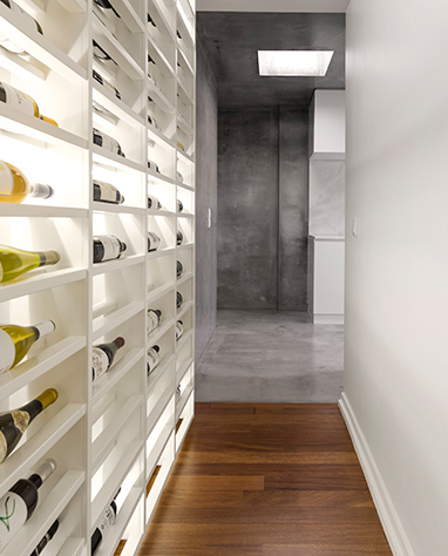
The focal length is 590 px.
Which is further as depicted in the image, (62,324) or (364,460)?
(364,460)

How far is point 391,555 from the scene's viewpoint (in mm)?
2067

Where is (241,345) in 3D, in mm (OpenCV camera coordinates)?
(174, 589, 5495)

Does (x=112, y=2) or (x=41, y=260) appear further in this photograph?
(x=112, y=2)

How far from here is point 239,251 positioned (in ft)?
25.6

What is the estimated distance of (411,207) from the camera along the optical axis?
5.95ft

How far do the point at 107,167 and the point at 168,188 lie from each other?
31.7 inches

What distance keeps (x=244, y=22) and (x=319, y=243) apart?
3.09 metres

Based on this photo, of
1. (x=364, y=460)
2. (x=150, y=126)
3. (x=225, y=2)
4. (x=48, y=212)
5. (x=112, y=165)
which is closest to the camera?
(x=48, y=212)

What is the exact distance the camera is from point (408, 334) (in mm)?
1886

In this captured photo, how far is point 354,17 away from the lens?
3.16m

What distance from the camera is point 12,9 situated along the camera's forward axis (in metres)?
1.01

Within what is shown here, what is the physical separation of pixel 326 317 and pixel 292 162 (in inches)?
83.3

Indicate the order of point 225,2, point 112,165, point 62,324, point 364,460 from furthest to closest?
point 225,2 → point 364,460 → point 112,165 → point 62,324

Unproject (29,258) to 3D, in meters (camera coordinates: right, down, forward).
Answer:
(-0.39, -0.05, 1.25)

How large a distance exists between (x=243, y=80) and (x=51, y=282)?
536cm

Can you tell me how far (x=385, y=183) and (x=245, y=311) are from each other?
5.49m

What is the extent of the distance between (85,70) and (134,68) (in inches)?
21.3

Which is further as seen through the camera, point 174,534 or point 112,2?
point 174,534

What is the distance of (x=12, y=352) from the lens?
1123mm

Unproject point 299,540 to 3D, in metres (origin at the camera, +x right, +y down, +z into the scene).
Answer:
(0.28, 0.91, 2.19)

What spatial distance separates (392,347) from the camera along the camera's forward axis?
7.07ft

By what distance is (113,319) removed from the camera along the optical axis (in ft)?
5.69
